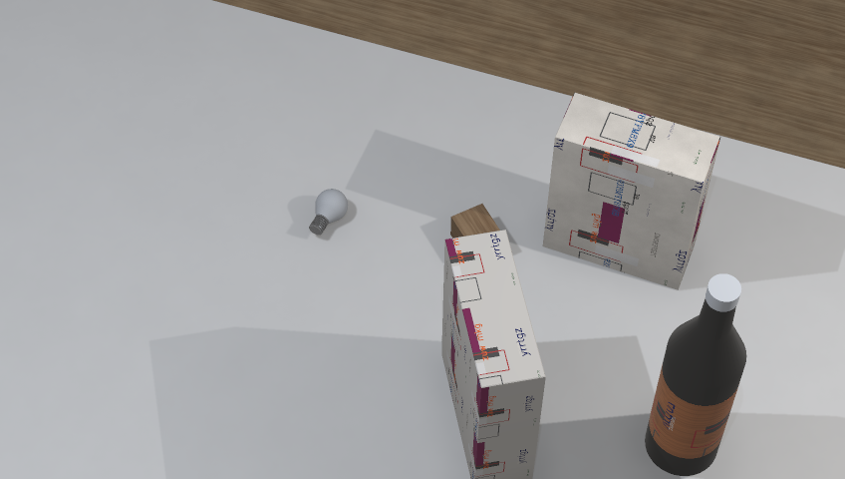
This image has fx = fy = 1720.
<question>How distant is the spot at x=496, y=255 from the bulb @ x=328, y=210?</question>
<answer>0.32 metres</answer>
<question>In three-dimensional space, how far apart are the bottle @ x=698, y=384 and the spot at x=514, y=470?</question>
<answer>0.22 metres</answer>
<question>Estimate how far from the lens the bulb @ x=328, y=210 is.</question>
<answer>1.92 metres</answer>
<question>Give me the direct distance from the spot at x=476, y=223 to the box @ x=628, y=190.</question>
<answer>0.20 metres</answer>
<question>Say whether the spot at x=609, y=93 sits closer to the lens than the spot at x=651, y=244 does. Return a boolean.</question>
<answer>false</answer>
